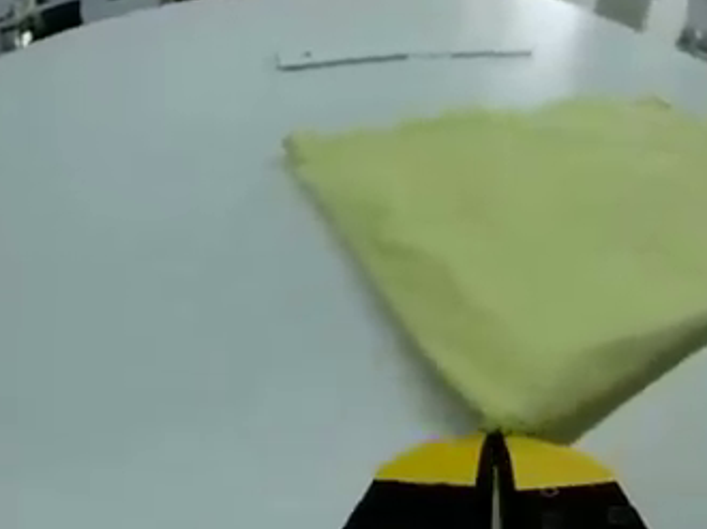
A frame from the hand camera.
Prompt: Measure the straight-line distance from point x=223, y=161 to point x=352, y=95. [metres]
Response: roughly 0.129 metres

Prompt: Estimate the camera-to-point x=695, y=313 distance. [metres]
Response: roughly 0.155 metres

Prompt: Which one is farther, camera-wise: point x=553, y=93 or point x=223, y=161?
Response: point x=553, y=93

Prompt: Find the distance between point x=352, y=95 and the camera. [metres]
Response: roughly 0.346 metres

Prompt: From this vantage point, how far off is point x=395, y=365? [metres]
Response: roughly 0.157 metres

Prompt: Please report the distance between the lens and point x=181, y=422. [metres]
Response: roughly 0.142 metres

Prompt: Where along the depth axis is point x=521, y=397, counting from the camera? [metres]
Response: roughly 0.136 metres

